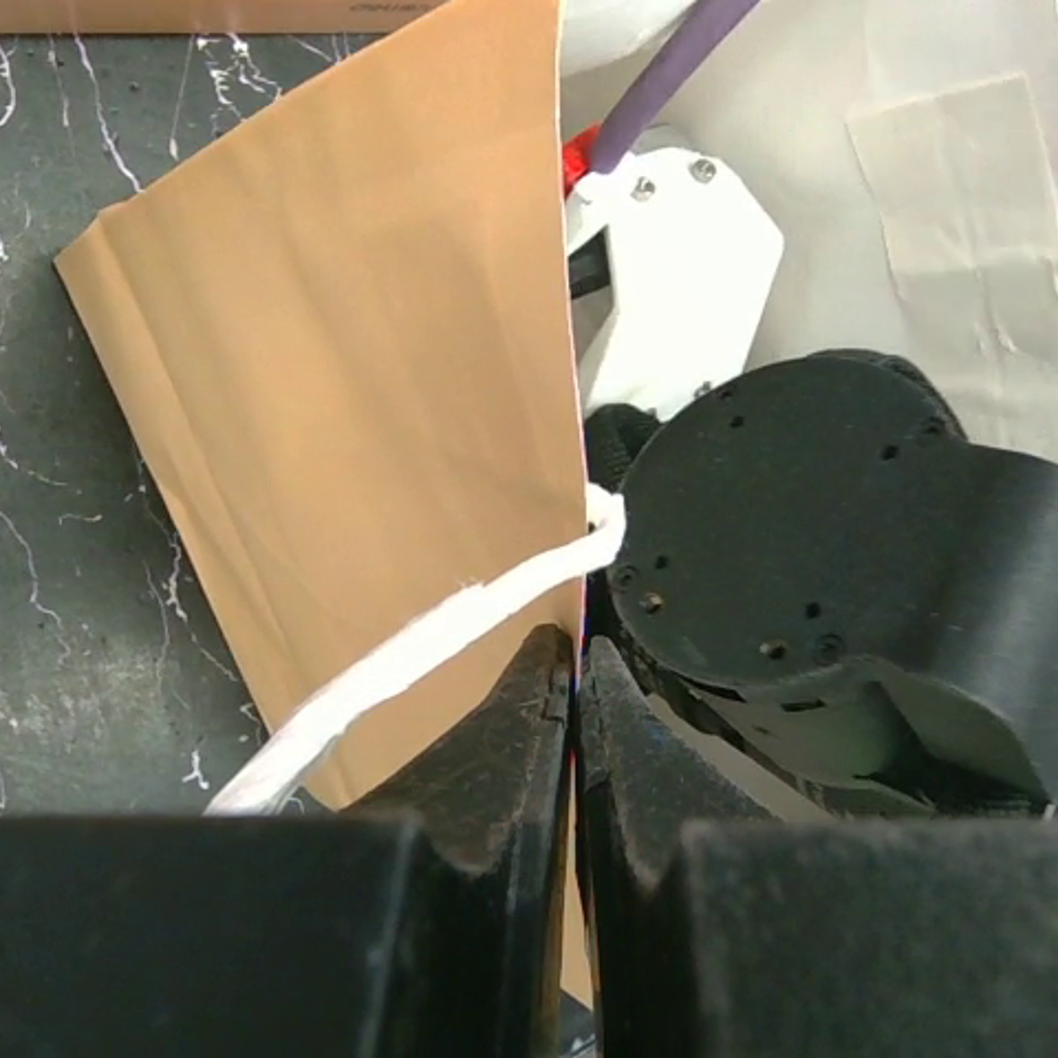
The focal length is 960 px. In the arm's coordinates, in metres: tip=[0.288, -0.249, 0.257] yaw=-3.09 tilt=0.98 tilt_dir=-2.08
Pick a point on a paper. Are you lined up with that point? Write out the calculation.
Paper: at (821, 67)
Where the gripper would land if lowered straight down: (160, 536)
Offset right in the picture: about 0.084 m
Offset up in the picture: about 0.114 m
Picture right, in the arm's axes = (cos(yaw), sin(yaw)) = (cos(-3.09), sin(-3.09)) = (-0.999, -0.052)
Picture up, in the arm's axes = (-sin(yaw), cos(yaw)) = (0.052, -0.999)
Move = offset right * picture right + offset up * picture up = 0.084 * (-0.999, -0.052) + 0.114 * (0.052, -0.999) = (-0.078, -0.118) m
New position = tip + move = (0.288, -0.249) + (-0.078, -0.118) = (0.210, -0.367) m
Length of the move = sqrt((-0.078)^2 + (-0.118)^2) = 0.141 m
Lined up (within 0.02 m)? 0.141 >= 0.02, so no
